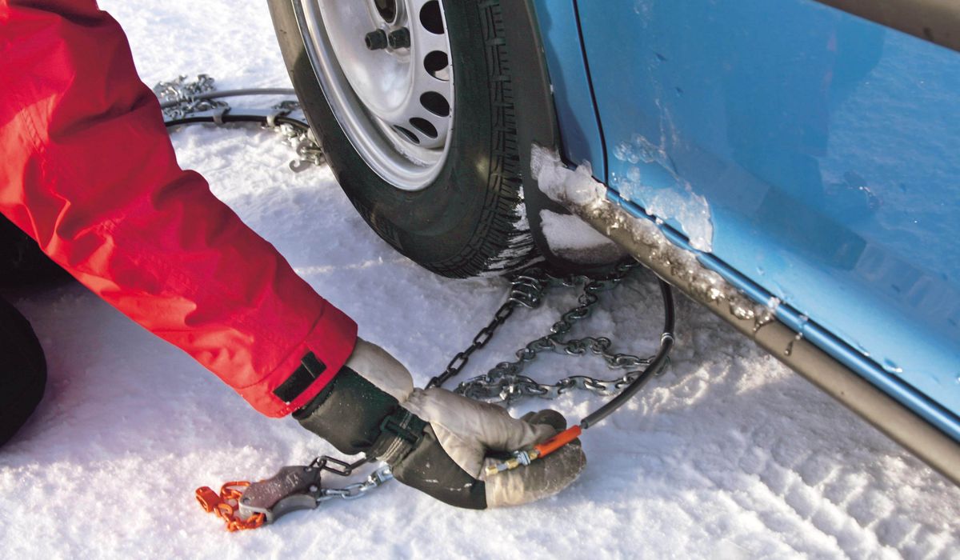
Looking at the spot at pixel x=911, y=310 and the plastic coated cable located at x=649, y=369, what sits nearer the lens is the spot at pixel x=911, y=310.
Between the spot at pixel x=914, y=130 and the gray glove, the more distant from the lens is the gray glove.
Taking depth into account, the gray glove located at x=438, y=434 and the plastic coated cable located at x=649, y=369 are twenty-four centimetres apart.
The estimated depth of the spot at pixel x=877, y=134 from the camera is ninety-seven centimetres.
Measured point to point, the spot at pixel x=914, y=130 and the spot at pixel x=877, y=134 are three centimetres apart.
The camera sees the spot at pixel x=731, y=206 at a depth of one hundred ten centimetres.
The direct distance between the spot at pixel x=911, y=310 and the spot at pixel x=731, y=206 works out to seventeen centimetres.
